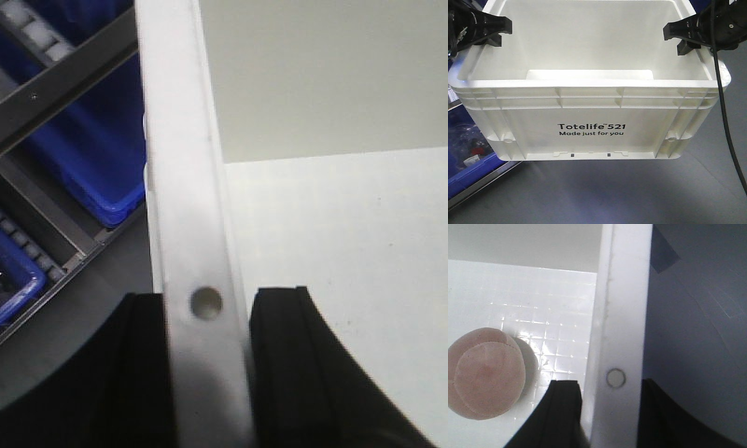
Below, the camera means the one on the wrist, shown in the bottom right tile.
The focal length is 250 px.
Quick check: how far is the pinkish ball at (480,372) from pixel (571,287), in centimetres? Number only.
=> 14.4
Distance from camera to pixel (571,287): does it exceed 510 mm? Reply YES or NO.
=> NO
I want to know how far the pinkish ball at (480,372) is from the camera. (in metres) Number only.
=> 0.283
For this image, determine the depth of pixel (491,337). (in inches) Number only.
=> 11.4
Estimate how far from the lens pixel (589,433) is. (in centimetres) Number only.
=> 7.9
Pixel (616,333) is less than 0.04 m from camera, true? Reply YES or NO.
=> NO
